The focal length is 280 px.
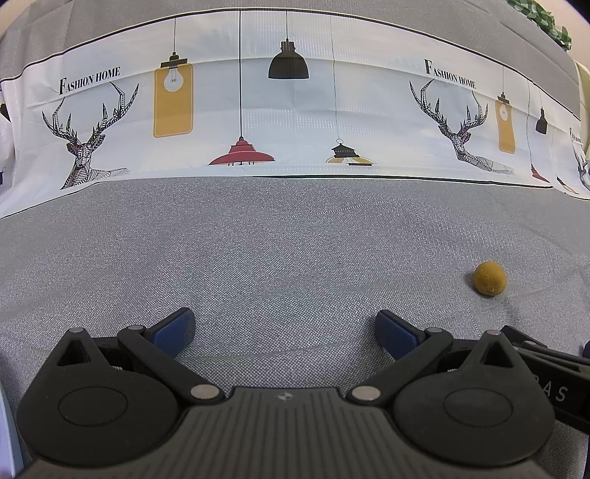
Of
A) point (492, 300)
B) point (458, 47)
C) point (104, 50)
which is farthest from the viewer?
point (458, 47)

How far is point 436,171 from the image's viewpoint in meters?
0.34

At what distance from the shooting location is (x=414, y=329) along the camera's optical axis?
10.5 cm

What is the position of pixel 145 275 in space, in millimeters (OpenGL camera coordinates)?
(-99, -20, -173)

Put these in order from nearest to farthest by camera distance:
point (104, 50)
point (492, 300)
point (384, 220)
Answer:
point (492, 300)
point (384, 220)
point (104, 50)

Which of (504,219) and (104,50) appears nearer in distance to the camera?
(504,219)

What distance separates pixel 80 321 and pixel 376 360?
18.2cm

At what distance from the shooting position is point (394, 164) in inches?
13.26

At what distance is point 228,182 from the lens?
27.8 cm

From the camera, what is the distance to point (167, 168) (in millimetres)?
327

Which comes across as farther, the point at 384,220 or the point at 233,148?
the point at 233,148

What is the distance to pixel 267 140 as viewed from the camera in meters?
0.36

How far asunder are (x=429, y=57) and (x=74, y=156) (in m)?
0.61

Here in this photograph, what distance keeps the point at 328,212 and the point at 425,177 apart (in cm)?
17.1

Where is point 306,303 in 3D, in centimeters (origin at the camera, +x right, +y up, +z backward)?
(1.1, -3.4, -16.2)

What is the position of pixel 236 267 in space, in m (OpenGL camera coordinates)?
(-0.035, -0.014, -0.184)

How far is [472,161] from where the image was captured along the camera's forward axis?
376 millimetres

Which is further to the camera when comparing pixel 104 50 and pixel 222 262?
pixel 104 50

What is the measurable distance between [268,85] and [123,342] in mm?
374

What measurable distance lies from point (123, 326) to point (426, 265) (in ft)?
0.70

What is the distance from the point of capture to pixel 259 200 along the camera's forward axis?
0.26m

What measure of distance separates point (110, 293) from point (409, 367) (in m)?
0.18

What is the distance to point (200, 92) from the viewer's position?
0.34 meters
